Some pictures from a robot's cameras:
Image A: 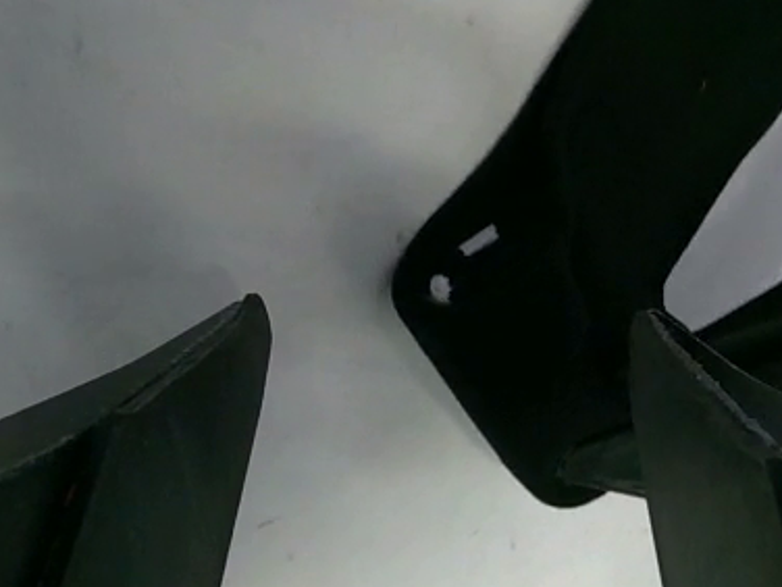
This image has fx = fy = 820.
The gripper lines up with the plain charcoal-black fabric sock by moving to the right.
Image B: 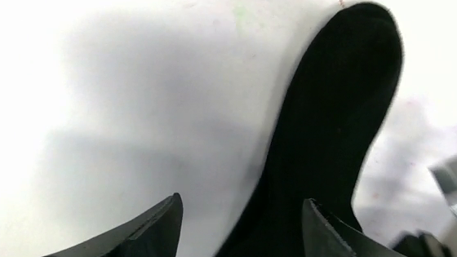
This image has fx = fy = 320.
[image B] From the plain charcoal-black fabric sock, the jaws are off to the left as seen in the photo.
